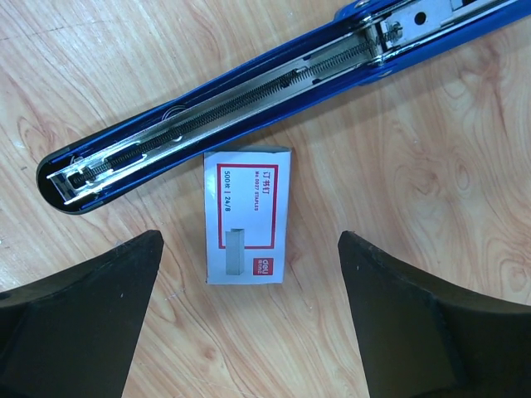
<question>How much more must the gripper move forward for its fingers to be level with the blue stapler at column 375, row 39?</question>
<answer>0.04 m</answer>
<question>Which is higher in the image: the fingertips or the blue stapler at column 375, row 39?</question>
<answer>the blue stapler at column 375, row 39</answer>
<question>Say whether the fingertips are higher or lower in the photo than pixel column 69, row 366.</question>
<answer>higher</answer>
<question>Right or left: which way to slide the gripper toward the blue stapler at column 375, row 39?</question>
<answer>right</answer>
